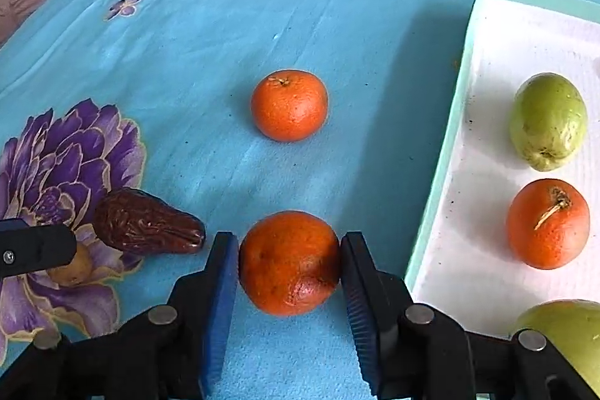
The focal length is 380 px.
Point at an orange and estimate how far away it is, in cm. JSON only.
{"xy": [288, 255], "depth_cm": 11.2}
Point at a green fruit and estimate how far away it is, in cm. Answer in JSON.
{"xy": [549, 117], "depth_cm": 13.2}
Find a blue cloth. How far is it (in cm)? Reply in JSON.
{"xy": [146, 57], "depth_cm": 27.9}
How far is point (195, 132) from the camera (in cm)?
21.8
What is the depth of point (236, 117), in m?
0.22
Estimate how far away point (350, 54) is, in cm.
23.4
